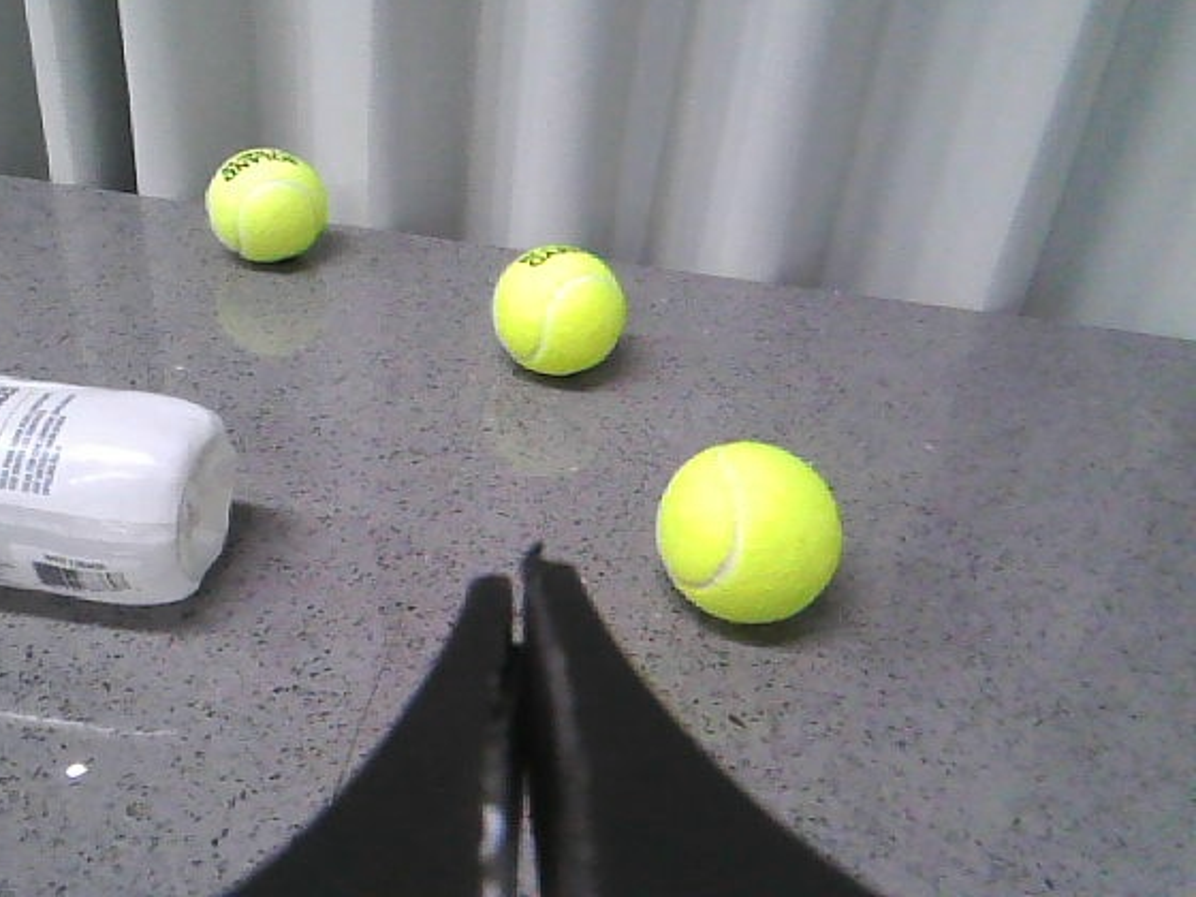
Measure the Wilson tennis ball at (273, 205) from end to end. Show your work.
Actual span: about 6.8 cm
Edges: (206, 205), (325, 205)
Span in pixels = 325 - 206 = 119 px
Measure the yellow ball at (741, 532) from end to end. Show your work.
Actual span: about 6.6 cm
Edges: (656, 532), (840, 532)
Span in pixels = 840 - 656 = 184 px
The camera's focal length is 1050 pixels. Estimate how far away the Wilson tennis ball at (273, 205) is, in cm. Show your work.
Distance from the camera = focal length * actual span / span in pixels = 1050 * 6.8 / 119 = 60.0 cm
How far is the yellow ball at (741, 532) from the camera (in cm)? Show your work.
Distance from the camera = focal length * actual span / span in pixels = 1050 * 6.6 / 184 = 37.7 cm
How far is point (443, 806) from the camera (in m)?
0.071
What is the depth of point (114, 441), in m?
0.357
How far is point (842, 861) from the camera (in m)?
0.319
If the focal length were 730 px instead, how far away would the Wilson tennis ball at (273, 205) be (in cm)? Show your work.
Distance from the camera = focal length * actual span / span in pixels = 730 * 6.8 / 119 = 41.7 cm
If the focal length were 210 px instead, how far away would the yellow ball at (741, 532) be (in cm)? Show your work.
Distance from the camera = focal length * actual span / span in pixels = 210 * 6.6 / 184 = 7.5 cm
